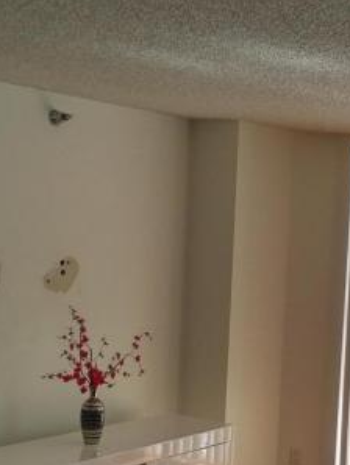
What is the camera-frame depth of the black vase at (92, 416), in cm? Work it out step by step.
Edges: (92, 394), (92, 445)
Actual size across the line of sight ≈ 27.4 cm
Size in pixels = 445 - 394 = 51 px
Focal length ≈ 940 px
Distance from the camera = focal length × actual size / size in pixels = 940 × 27.4 / 51 = 505.0 cm
